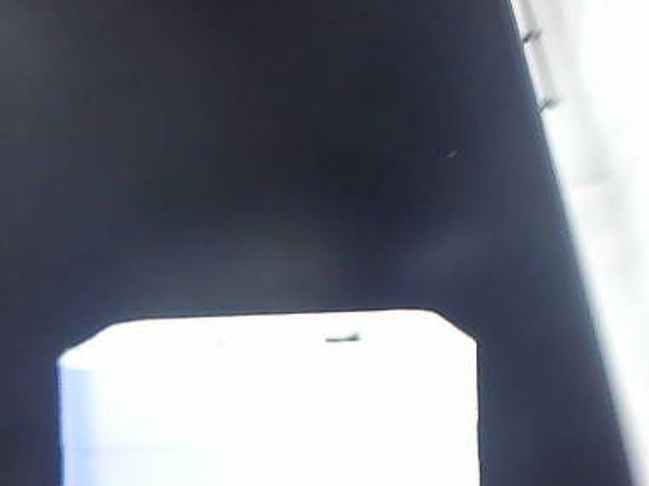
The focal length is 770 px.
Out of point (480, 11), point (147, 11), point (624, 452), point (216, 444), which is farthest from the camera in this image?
point (147, 11)

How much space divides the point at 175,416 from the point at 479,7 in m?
0.361

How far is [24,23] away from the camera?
1.621ft

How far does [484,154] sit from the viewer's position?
0.384 meters

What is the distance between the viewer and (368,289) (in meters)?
0.387

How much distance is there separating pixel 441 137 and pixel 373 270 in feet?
0.252

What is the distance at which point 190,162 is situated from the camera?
43.4cm

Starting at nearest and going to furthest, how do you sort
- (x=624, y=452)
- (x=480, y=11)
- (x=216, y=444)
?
1. (x=216, y=444)
2. (x=624, y=452)
3. (x=480, y=11)

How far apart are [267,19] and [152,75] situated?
75 mm

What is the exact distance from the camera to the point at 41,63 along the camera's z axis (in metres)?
0.482

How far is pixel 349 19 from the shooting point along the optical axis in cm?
42.5

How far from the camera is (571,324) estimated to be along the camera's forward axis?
0.353 m

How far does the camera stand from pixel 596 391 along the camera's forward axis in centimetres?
34.3

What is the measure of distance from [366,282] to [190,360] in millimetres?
305

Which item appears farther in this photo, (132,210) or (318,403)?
(132,210)

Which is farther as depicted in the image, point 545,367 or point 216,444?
point 545,367

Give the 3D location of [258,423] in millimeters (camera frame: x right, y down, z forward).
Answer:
(-7, 19, 85)

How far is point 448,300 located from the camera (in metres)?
0.373

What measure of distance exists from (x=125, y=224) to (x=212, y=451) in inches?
14.47

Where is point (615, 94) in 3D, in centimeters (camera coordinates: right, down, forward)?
(146.7, -74.9, 383.5)

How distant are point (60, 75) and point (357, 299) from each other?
0.235 m

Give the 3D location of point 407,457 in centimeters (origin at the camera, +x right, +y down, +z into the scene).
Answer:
(0.9, 2.4, 8.5)

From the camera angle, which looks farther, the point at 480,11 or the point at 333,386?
the point at 480,11
